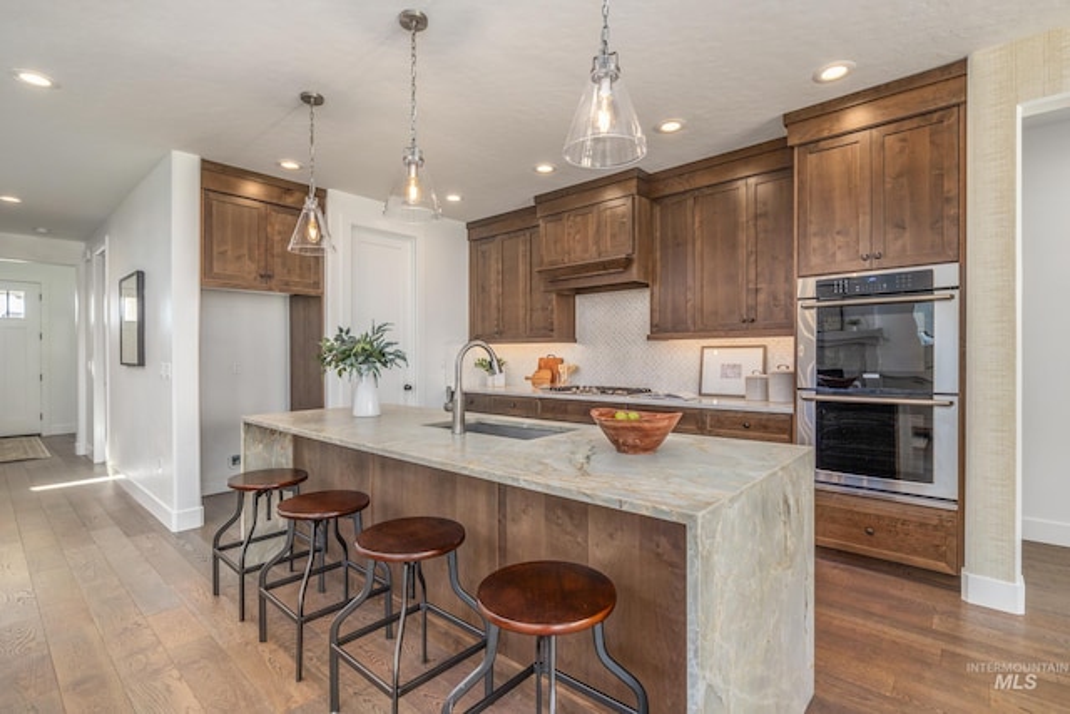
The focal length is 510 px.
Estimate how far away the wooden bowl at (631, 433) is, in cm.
165.8
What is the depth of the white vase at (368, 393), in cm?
283.2
